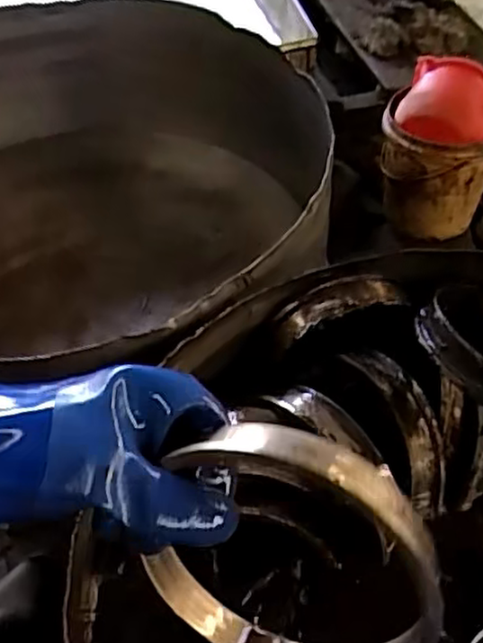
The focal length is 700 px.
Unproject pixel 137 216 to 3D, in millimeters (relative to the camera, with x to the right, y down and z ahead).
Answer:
(-147, -146, 1012)

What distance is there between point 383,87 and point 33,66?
55.6cm

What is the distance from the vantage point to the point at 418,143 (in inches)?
38.08

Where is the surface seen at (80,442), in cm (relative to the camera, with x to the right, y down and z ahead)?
(-8.2, 6.2, 35.8)

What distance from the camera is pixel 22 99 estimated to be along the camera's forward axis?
1.018m

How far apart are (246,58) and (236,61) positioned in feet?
0.071

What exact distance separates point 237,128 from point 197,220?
0.134 m

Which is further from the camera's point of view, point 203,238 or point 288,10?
point 288,10

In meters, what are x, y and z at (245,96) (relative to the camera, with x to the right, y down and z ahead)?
(0.005, -0.288, 0.942)

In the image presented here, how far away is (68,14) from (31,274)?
34.4 cm

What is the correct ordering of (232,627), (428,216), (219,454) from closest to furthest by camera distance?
(219,454) < (232,627) < (428,216)

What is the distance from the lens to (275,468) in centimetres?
33.1

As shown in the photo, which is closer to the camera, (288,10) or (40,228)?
(40,228)

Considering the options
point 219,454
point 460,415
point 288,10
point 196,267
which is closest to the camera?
point 219,454

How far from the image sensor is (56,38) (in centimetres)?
98.3

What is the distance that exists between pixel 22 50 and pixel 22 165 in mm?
150

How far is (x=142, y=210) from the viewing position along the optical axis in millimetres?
1012

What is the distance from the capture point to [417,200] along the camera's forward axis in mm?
1048

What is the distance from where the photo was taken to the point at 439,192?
3.350 feet

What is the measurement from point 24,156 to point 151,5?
275 mm

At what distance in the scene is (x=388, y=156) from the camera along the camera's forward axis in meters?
1.040

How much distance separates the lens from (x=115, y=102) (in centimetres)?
102.9
